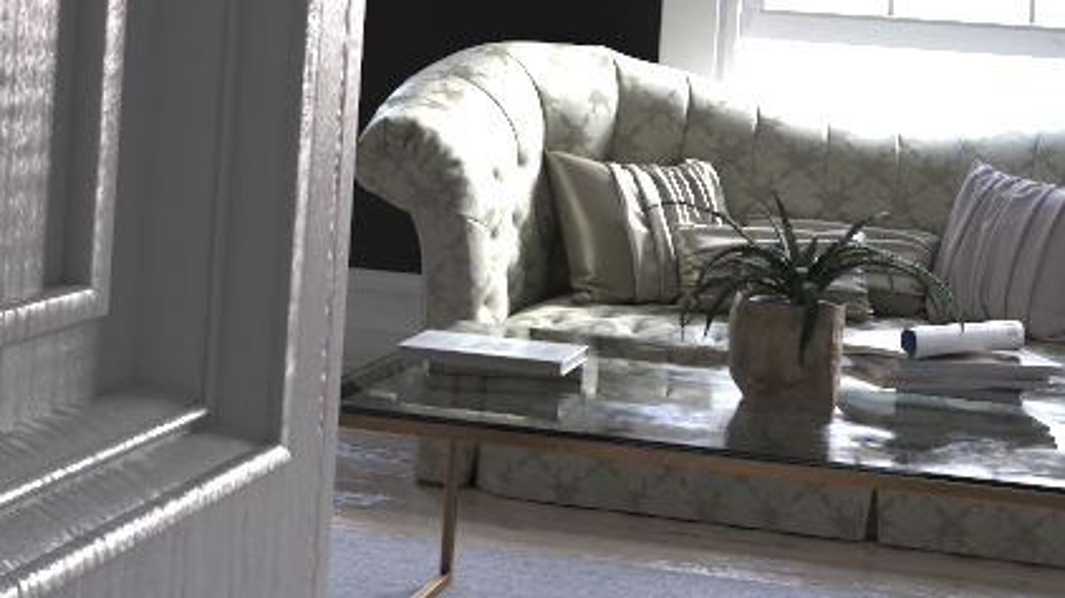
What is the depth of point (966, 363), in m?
4.196
